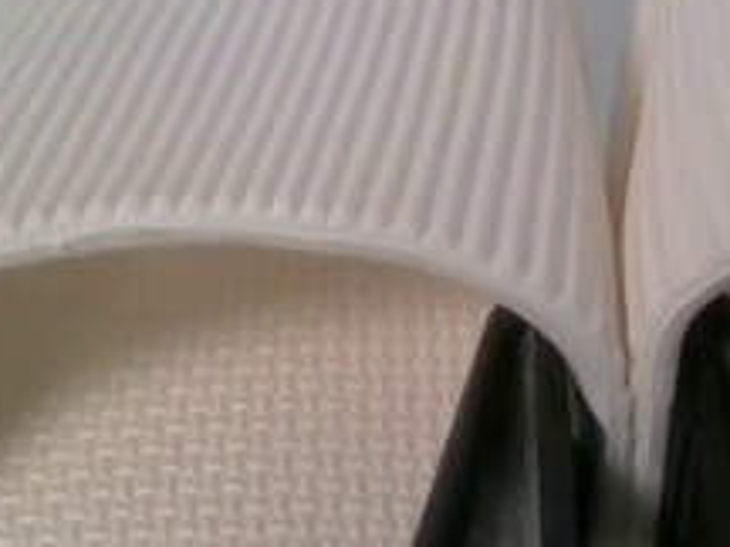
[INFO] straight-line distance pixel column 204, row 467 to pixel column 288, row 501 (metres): 0.013
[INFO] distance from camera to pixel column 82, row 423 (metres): 0.153
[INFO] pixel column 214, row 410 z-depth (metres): 0.152
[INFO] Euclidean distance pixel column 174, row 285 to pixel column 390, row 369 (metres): 0.032
